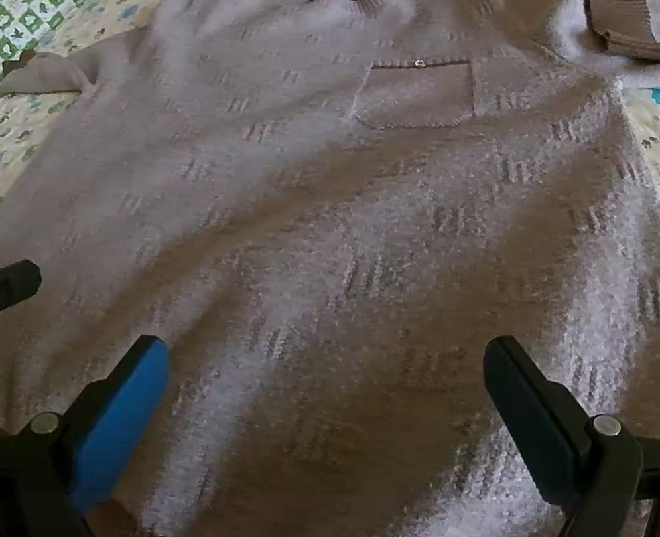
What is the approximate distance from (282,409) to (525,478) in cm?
9.4

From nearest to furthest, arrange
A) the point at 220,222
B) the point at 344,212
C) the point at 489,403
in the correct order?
the point at 489,403 < the point at 344,212 < the point at 220,222

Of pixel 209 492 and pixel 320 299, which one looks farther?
pixel 320 299

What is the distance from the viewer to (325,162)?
245 mm

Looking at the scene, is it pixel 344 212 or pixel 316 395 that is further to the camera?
pixel 344 212

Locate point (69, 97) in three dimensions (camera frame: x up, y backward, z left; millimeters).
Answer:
(195, -385, 312)

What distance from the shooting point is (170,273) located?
206 mm

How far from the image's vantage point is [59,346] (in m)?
0.193

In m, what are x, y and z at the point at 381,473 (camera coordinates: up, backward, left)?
(-0.070, -0.126, -0.018)

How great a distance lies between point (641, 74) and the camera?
0.733 ft

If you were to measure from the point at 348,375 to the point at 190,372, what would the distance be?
0.069 meters

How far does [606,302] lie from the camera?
0.139 metres

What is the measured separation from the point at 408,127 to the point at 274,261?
0.127 metres

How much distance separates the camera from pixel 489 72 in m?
0.261

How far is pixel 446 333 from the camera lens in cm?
15.5

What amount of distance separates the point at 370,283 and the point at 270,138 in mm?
137

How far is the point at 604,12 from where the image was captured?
0.783ft

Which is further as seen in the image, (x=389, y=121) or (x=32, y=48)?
(x=32, y=48)

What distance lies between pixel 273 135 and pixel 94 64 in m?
0.312

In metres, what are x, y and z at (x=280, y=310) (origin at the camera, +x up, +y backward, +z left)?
(-0.018, -0.177, 0.021)

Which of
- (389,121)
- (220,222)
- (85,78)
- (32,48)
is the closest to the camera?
(220,222)

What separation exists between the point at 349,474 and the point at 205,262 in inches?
4.93

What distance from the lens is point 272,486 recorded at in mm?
137
